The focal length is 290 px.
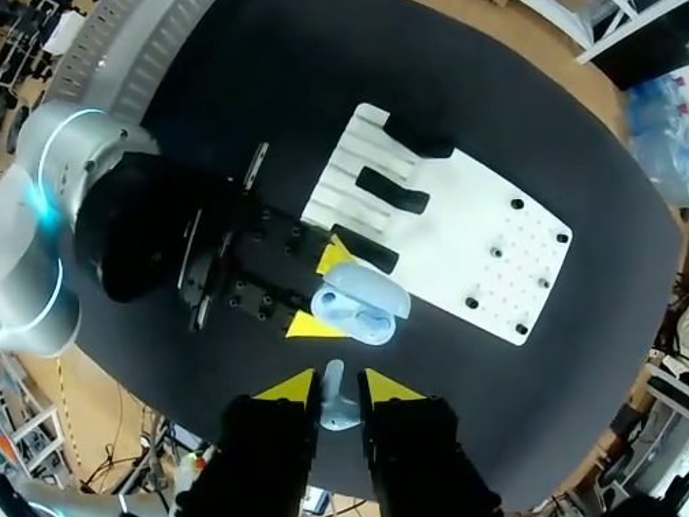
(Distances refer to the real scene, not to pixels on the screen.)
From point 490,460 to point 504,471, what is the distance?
2.23 inches

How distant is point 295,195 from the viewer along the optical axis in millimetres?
285

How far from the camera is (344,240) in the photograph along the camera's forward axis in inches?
10.21

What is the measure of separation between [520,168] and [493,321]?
17.8cm

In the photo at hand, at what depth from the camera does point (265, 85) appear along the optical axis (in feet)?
0.892

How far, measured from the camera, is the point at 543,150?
270mm

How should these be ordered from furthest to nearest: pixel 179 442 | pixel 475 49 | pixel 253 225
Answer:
pixel 179 442
pixel 475 49
pixel 253 225

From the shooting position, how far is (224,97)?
0.274 meters

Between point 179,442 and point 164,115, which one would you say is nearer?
point 164,115

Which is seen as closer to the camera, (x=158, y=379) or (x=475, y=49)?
(x=475, y=49)

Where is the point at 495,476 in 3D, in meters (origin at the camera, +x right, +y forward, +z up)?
(0.248, 0.323, -0.358)

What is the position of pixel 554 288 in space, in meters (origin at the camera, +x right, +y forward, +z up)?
(0.261, 0.288, -0.035)

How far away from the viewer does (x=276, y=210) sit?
16.0cm

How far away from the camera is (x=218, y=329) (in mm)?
303

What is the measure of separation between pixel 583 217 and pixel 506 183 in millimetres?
136

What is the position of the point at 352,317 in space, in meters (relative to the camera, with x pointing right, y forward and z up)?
(0.004, 0.154, -0.032)

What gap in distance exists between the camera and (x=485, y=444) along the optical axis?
0.315 m

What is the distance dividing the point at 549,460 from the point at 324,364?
0.459 metres

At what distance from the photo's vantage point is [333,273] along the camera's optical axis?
143 millimetres

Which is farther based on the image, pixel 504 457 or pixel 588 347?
pixel 504 457

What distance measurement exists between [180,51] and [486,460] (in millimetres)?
731

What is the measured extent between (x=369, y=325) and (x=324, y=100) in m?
0.240

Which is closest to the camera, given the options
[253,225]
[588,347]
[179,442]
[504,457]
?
[253,225]
